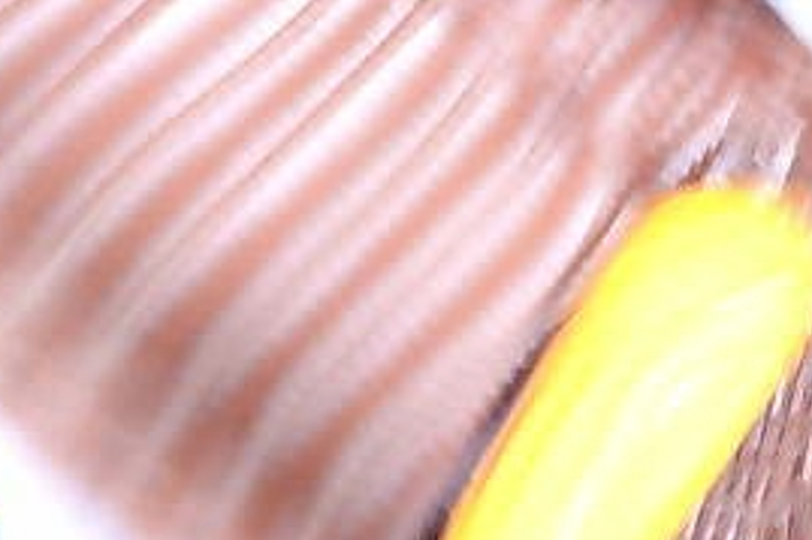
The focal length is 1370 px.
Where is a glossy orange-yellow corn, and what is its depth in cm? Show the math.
Location: (635, 438)
Edge pixels: (523, 389), (699, 506)
Size in pixels = √((699 − 523)² + (506 − 389)²) = 211 px
Physical size ≈ 4.9 cm
Distance from the camera = focal length × physical size / size in pixels = 1370 × 4.9 / 211 = 31.8 cm
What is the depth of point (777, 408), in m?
0.347
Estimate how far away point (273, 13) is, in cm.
35.4
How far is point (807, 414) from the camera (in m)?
0.347
